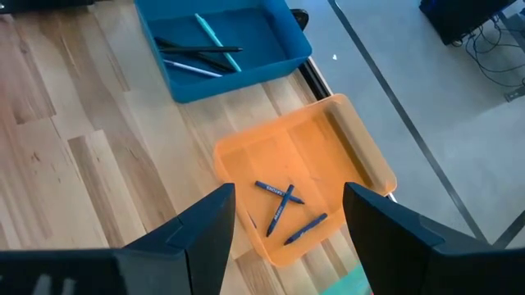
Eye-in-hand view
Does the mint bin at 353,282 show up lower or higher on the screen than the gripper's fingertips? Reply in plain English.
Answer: The mint bin at 353,282 is lower in the picture.
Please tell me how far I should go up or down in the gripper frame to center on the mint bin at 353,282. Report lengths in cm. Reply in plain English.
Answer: The up/down move of the end effector in its own frame that lines it up with the mint bin at 353,282 is 29.7 cm down.
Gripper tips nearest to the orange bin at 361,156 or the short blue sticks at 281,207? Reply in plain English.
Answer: Pretty sure it's the short blue sticks.
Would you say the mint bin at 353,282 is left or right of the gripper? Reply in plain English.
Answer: Right, judging by the image.
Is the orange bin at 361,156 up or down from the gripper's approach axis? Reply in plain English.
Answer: To aim directly at the orange bin at 361,156, the end effector must shift, in its own frame, down.
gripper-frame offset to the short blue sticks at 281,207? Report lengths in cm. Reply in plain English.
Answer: It's 1.0 cm to the right, 17.8 cm down and 26.1 cm forward.
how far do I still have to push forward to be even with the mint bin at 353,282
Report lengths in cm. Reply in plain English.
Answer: It's 22.6 cm.
